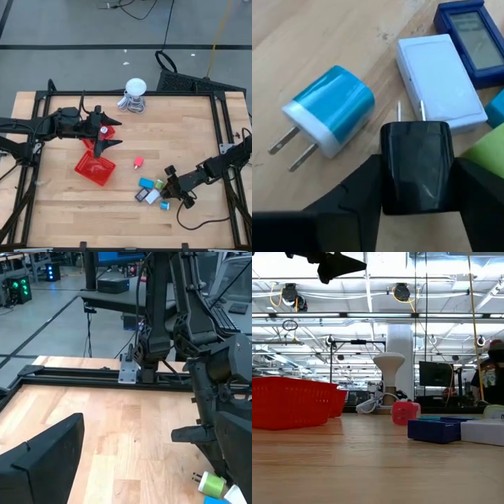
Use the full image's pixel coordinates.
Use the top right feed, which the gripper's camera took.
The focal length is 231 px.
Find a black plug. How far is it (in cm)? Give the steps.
Position in the image: (416, 165)
Edges: (415, 121), (419, 213)
Apparent span = sqrt((419 - 415)**2 + (213 - 121)**2) = 92 px
Real span ~ 3.7 cm
Distance from the camera = focal length * real span / apparent span = 231 * 3.7 / 92 = 9.3 cm
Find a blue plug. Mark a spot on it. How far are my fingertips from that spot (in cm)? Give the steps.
Where the fingertips would meet: pixel (417, 165), depth ~ 10.9 cm
Blue plug: pixel (329, 108), depth ~ 10.3 cm
Ahead = object depth - fingertip depth = 10.3 - 10.9 = -0.6 cm
Right of the fingertips ~ -4.0 cm
Down from the fingertips ~ -2.6 cm
Distance = sqrt(ahead**2 + right**2 + down**2) = sqrt((-0.6)**2 + (-4.0)**2 + (-2.6)**2) = 4.8 cm
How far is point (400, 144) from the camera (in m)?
0.10
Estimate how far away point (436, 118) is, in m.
0.12
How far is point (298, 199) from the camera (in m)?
0.11
